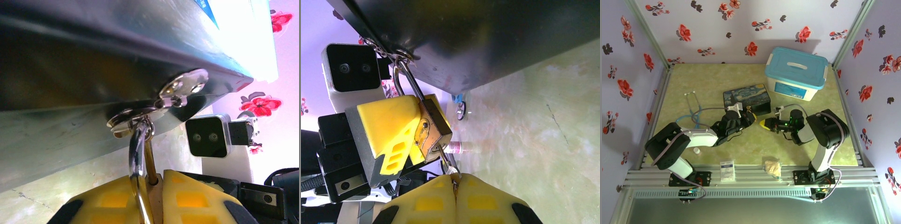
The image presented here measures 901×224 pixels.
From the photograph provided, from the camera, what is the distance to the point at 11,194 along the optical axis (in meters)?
0.127

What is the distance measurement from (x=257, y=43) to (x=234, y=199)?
0.295 meters

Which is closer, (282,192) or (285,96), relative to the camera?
(282,192)

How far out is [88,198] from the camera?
0.064 metres

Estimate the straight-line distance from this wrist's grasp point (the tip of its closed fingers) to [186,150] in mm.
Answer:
300

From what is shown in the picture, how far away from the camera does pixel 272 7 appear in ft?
2.013

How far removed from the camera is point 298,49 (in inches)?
22.12

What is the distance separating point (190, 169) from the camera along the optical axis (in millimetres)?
379

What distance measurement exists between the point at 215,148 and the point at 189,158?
0.214 meters

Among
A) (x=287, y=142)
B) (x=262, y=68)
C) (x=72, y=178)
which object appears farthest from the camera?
(x=287, y=142)

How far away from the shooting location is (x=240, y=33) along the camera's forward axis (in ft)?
0.922

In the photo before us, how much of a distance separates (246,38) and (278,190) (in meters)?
0.230

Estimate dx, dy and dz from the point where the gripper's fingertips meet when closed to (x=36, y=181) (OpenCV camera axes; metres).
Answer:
(-0.088, 0.024, 0.046)

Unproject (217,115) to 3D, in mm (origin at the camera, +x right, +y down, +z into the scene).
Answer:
(66, 4, 178)

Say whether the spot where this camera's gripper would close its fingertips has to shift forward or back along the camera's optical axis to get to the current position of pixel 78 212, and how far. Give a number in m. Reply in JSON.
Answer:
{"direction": "back", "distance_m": 0.039}

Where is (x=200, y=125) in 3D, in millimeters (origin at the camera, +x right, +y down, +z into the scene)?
(52, 14, 188)

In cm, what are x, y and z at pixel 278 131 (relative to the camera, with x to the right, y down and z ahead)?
(40.2, 6.1, 56.7)

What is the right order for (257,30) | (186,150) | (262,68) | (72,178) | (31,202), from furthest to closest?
(186,150) → (262,68) → (257,30) → (72,178) → (31,202)

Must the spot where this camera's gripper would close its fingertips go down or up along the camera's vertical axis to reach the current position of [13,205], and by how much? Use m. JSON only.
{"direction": "down", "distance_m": 0.036}

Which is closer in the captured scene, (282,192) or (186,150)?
(282,192)

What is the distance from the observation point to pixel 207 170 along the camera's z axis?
20.6cm

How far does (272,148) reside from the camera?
0.571 meters

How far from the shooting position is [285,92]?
0.569 m

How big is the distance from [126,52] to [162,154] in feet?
0.893

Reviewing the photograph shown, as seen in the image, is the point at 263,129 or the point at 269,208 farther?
the point at 263,129

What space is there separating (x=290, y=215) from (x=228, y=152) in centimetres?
9.2
